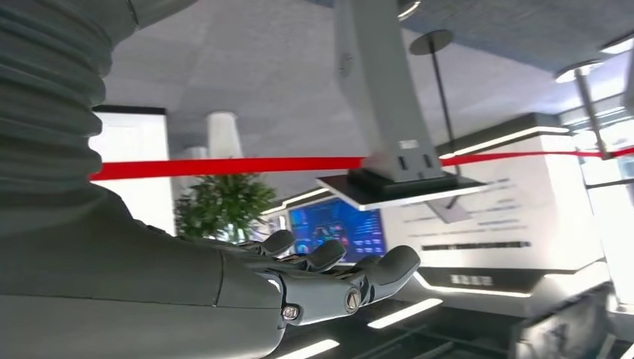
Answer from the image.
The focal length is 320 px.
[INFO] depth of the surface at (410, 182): 107.4 cm.
